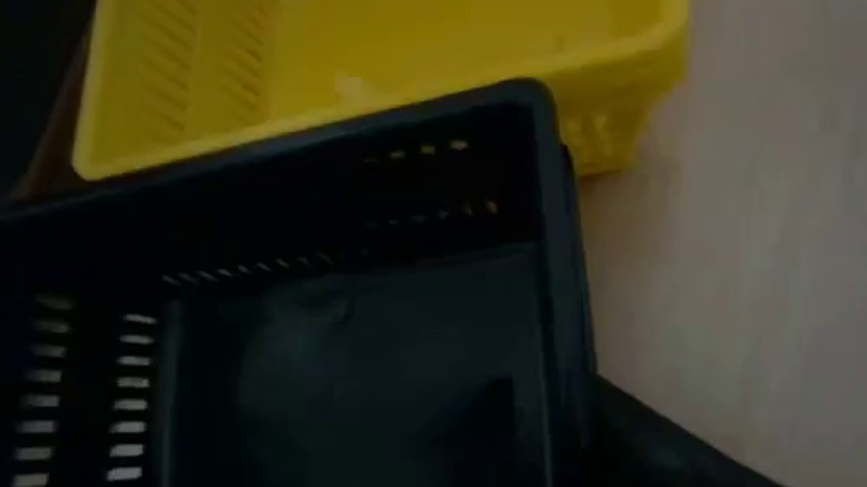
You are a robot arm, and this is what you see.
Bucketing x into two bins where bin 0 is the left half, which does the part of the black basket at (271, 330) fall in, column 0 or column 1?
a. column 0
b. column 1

a. column 0

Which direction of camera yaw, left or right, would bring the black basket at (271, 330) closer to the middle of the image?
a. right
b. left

b. left

